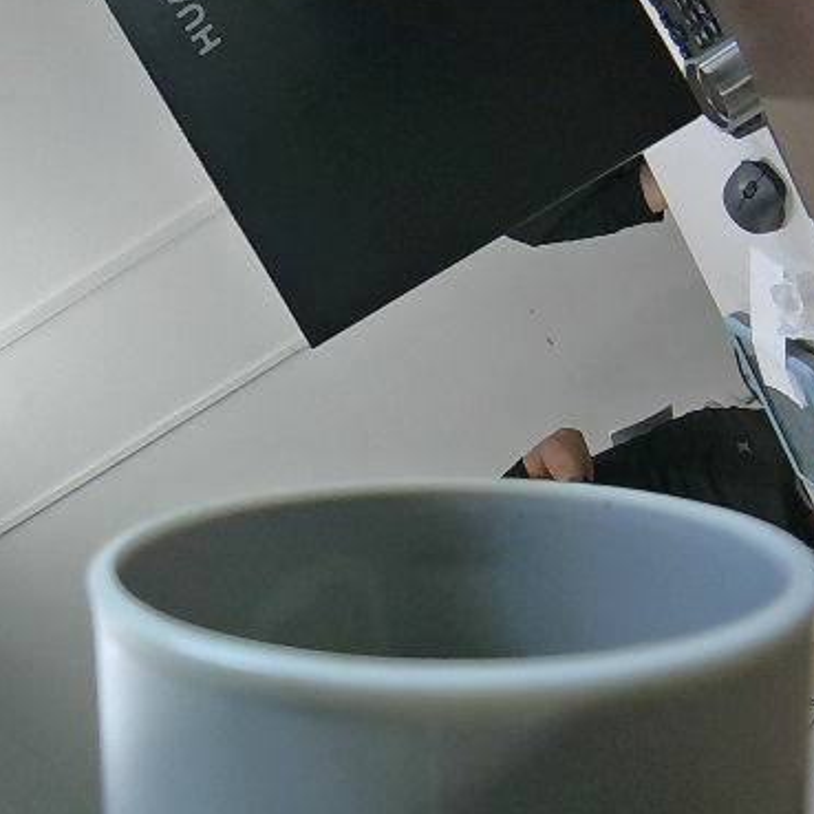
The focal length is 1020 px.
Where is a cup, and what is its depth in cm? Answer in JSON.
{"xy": [448, 740], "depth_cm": 9.2}
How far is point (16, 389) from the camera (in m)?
2.781
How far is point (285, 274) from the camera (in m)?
0.723
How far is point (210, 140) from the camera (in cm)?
72.6
